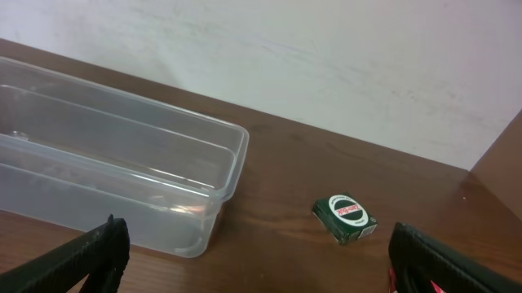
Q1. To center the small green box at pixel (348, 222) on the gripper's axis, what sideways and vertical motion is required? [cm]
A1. 11 cm right; 16 cm down

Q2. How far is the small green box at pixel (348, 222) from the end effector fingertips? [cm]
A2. about 27 cm

